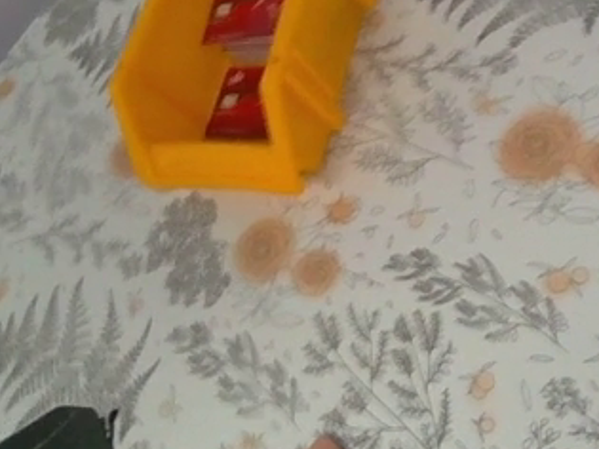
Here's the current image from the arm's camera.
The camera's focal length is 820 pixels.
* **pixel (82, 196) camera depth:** 59 centimeters.
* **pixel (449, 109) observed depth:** 47 centimeters.
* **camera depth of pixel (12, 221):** 62 centimeters.
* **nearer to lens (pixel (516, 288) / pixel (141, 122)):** Pixel (516, 288).
